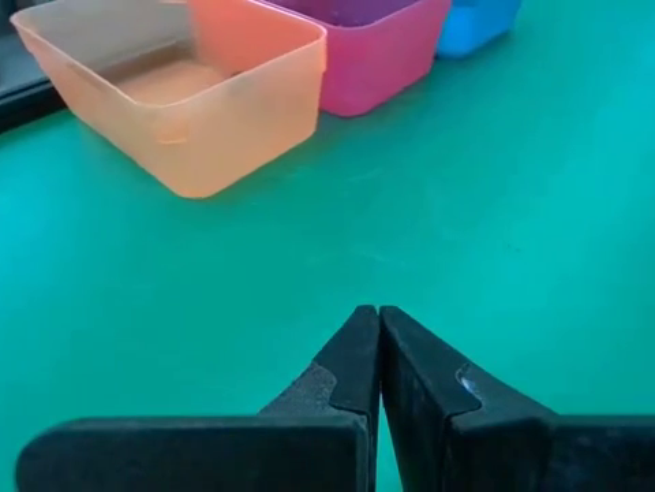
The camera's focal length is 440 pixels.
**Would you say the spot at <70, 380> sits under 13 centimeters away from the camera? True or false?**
false

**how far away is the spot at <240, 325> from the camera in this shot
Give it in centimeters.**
23.2 centimeters

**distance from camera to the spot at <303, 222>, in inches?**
11.2 inches

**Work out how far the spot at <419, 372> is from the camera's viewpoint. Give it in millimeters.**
71 millimeters

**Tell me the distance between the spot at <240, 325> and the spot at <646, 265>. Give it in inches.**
9.2 inches

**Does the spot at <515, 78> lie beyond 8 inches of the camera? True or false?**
true

